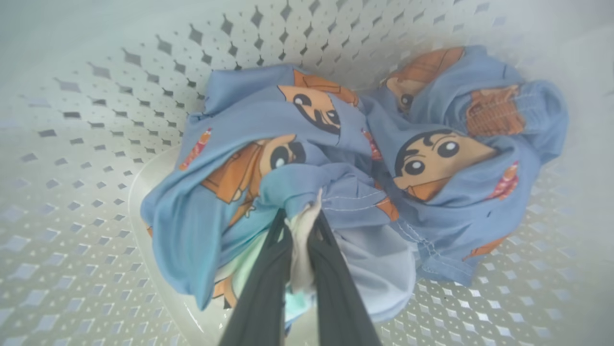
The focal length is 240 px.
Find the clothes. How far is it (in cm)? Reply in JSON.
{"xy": [432, 164], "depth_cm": 12.1}
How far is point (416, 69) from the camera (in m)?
0.151
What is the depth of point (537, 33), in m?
0.110
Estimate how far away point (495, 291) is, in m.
0.173
